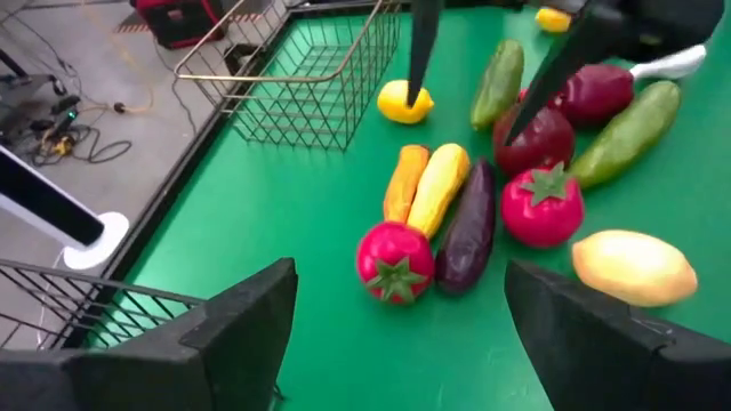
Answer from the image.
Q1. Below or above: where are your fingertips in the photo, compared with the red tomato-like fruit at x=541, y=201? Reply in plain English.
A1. The fingertips appear below the red tomato-like fruit at x=541, y=201 in the photo.

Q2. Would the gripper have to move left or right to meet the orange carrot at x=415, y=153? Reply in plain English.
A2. To bring the tool in line with the orange carrot at x=415, y=153, nudge it right.

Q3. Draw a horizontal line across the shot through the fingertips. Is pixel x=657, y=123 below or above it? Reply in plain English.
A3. In the shot, pixel x=657, y=123 is above the fingertips.

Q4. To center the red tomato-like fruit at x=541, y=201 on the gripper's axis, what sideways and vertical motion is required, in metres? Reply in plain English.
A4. To line the gripper up with the red tomato-like fruit at x=541, y=201 in its own frame, it should move 0.131 m right and 0.042 m down.

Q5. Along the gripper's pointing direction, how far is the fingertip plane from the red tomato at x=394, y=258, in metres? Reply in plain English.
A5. In the pointing direction, the distance still to close between the jaws and the red tomato at x=394, y=258 is 0.170 m.

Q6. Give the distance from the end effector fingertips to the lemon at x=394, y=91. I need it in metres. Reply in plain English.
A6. Straight-line range from the fingertips to the lemon at x=394, y=91: 0.381 m.

